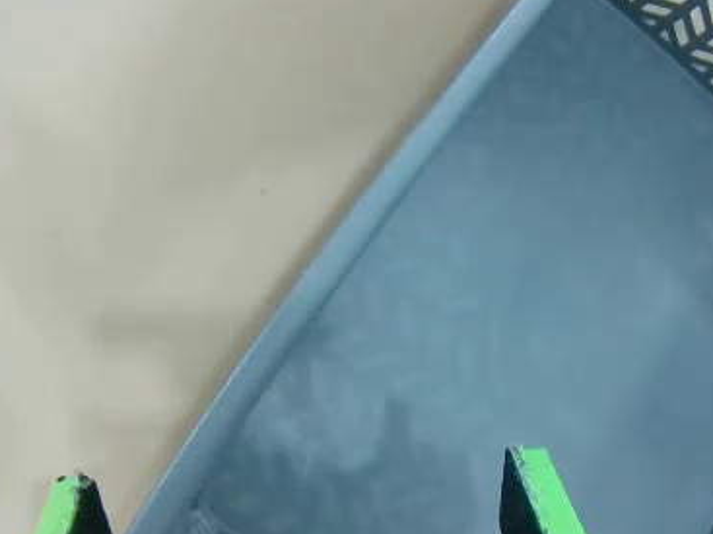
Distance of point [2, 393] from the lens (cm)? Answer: About 23.1 centimetres.
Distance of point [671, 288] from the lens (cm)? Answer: About 28.7 centimetres.
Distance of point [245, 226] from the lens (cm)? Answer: About 25.7 centimetres.
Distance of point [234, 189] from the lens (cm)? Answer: About 25.9 centimetres.
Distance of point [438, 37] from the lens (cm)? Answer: About 28.4 centimetres.
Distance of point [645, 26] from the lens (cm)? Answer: About 29.9 centimetres.
